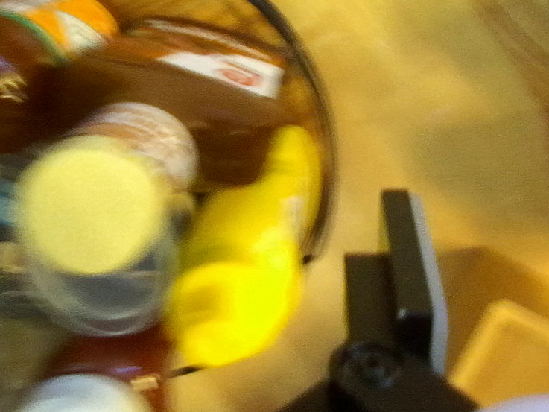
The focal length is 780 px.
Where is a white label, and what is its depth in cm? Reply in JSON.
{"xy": [235, 69], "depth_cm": 31.7}
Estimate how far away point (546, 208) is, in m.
0.436
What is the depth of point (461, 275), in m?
0.451
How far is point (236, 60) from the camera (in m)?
0.328
